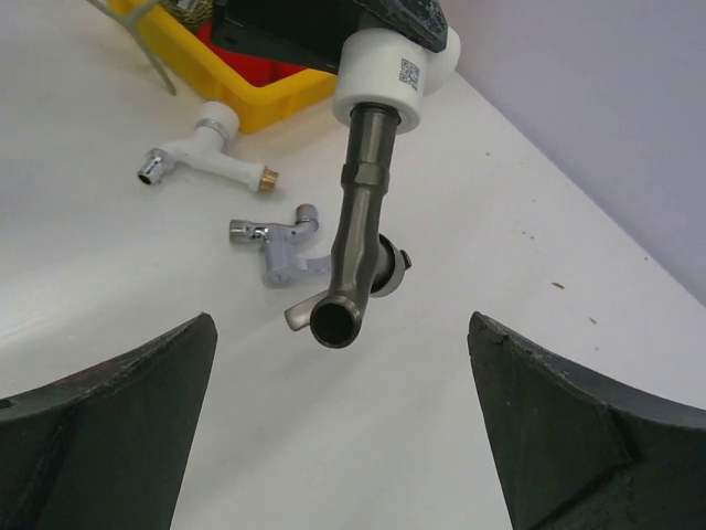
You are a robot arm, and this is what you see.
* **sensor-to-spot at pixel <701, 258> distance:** 551 mm
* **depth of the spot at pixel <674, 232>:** 559 mm
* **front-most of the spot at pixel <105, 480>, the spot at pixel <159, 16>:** the spot at pixel <105, 480>
